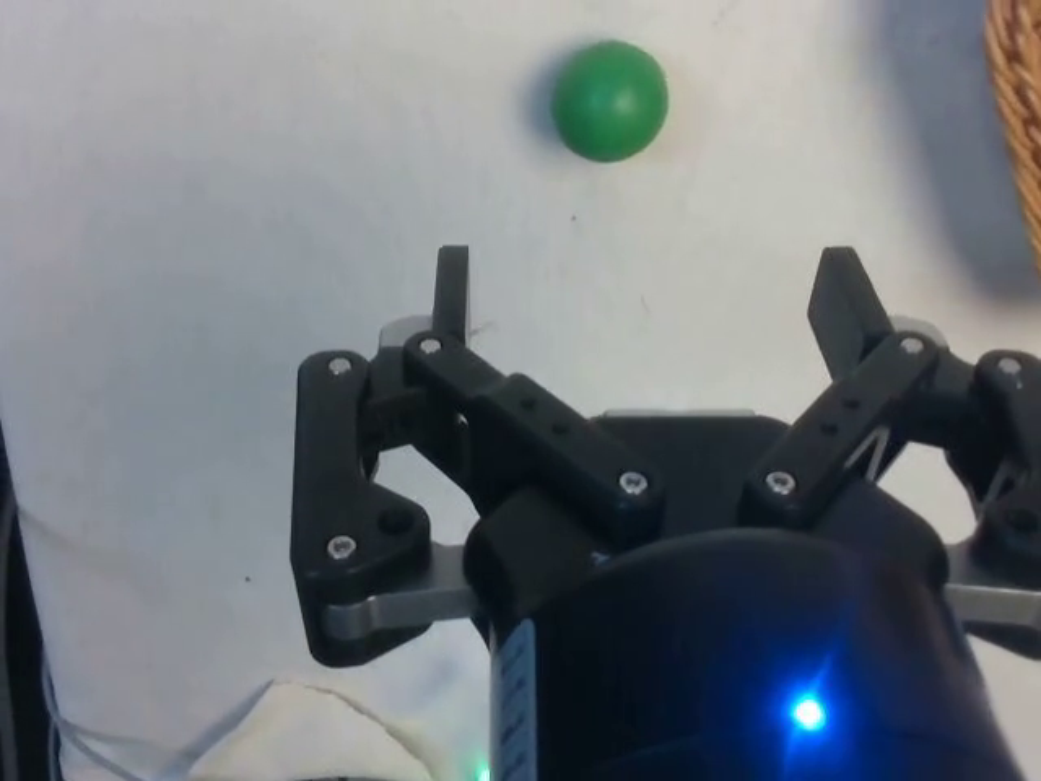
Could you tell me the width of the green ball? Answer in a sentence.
Side to side, the width of the green ball is about 44 mm.
